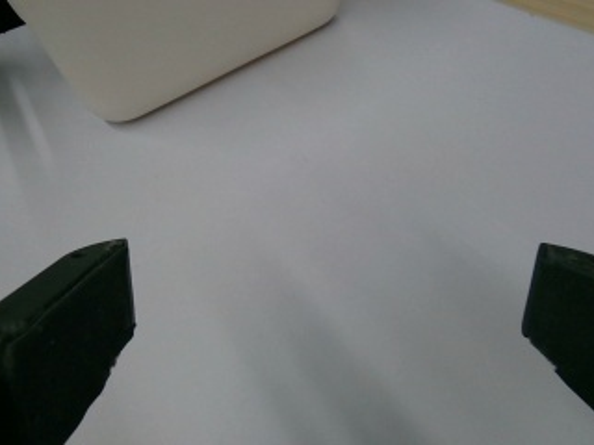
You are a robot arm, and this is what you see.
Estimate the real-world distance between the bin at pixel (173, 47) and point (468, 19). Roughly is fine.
My estimate is 25 cm.

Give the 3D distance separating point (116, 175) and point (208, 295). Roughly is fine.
roughly 13 cm

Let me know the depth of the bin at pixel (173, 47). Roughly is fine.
It's about 29 cm away.

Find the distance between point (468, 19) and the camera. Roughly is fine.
The camera is 35 cm from point (468, 19).

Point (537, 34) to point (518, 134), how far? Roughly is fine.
The distance is about 12 cm.

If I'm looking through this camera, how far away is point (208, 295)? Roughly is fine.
Roughly 21 cm.

